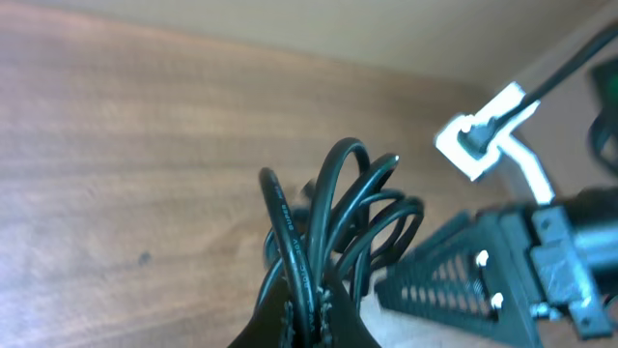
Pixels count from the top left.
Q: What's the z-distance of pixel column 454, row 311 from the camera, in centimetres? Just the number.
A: 17.0
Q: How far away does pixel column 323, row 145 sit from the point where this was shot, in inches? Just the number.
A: 18.3
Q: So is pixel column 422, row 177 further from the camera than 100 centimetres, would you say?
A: nope
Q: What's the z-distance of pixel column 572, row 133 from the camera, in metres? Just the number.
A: 0.702
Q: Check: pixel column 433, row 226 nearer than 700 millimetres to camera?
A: yep
